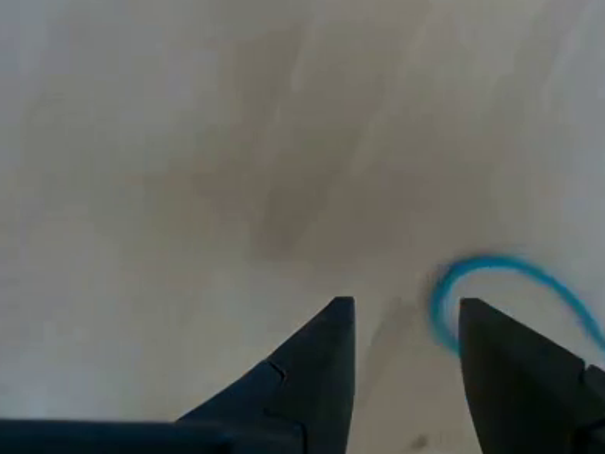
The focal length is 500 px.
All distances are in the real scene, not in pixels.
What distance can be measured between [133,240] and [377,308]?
63 mm

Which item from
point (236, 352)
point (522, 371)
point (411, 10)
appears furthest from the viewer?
point (236, 352)

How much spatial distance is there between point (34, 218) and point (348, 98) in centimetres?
7.8

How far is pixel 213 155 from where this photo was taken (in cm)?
11.9

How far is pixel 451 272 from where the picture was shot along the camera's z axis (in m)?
0.128

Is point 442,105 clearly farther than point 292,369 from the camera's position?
Yes

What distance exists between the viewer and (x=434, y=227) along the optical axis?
0.124m

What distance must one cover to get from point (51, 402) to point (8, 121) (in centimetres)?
7.2

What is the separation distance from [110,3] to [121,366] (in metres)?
0.087

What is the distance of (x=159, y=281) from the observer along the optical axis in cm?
12.7

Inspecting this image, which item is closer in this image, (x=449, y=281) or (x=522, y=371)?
(x=522, y=371)

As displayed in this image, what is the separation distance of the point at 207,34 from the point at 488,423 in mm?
97

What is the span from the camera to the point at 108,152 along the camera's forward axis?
118 mm

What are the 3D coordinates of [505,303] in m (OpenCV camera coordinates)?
(0.055, 0.021, 0.131)

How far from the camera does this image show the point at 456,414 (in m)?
0.138

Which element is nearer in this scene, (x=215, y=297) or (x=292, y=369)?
(x=292, y=369)

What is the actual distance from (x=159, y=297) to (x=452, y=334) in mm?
77

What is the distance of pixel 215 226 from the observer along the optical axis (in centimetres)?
12.4

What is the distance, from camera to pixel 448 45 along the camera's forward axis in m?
0.113

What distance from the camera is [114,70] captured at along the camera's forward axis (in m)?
0.113

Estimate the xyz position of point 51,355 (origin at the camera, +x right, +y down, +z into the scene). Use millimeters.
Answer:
(-64, 33, 132)

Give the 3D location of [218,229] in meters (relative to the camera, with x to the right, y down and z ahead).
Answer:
(-0.020, 0.001, 0.124)

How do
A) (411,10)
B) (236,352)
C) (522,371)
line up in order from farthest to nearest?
(236,352)
(411,10)
(522,371)
